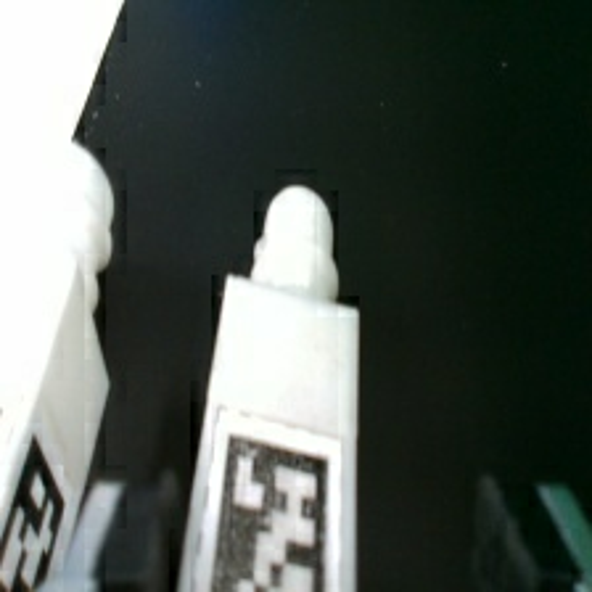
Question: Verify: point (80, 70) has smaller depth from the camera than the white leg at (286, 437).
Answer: no

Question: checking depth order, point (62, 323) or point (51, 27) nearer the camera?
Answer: point (62, 323)

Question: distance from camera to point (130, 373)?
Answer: approx. 11.6 cm

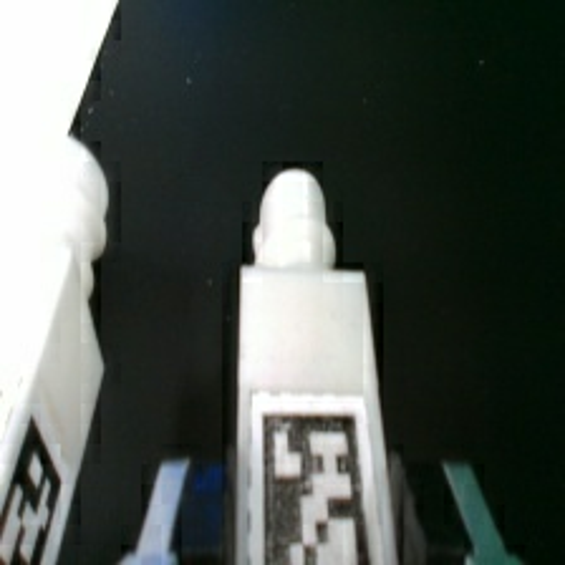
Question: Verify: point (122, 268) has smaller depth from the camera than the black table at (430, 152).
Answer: yes

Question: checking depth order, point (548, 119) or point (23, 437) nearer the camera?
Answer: point (23, 437)

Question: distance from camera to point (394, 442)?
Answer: approx. 11.6 cm

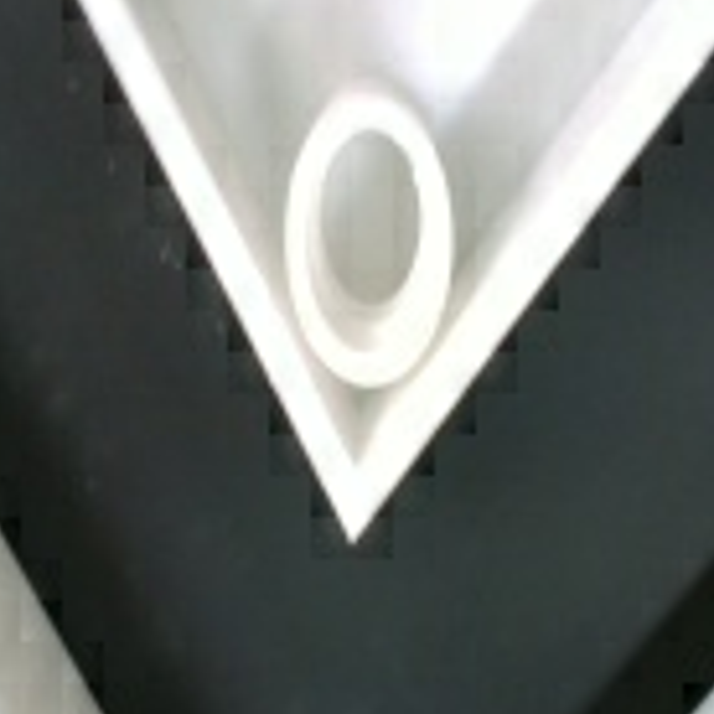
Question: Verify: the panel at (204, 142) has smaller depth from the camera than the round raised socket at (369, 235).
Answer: yes

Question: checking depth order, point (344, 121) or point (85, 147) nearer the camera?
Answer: point (344, 121)

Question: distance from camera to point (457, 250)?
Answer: approx. 18.3 cm

